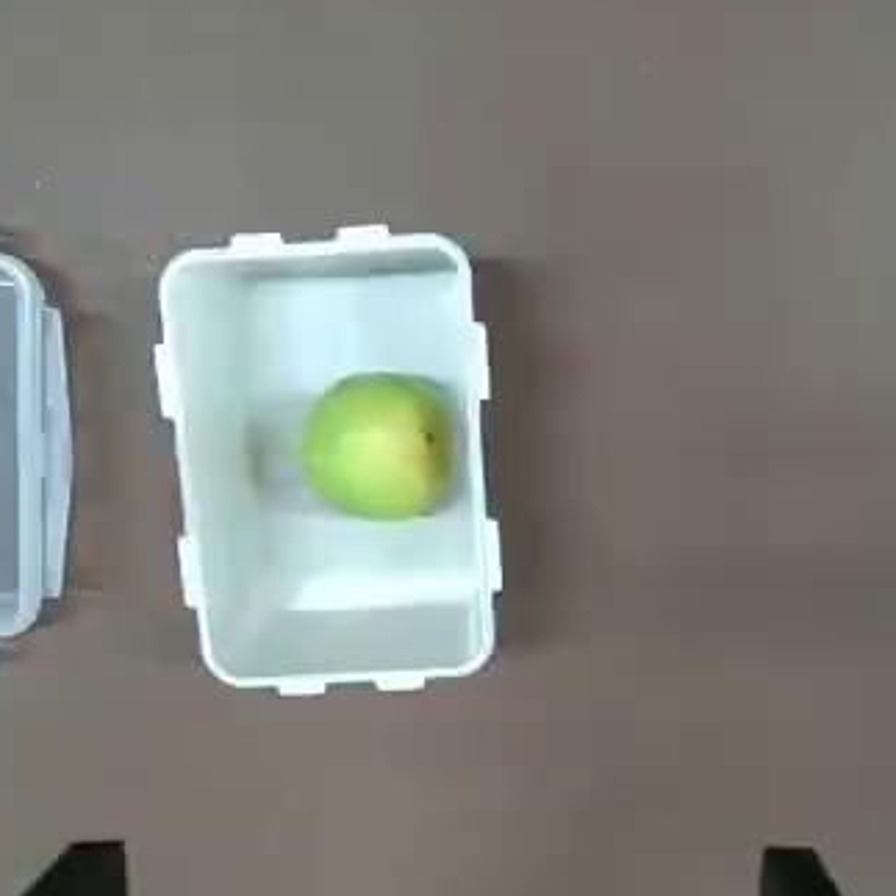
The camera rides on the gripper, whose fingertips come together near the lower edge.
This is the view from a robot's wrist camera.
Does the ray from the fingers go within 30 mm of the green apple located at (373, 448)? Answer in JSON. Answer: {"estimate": false}
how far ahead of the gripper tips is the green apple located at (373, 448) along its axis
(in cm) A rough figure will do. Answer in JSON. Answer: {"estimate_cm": 41}
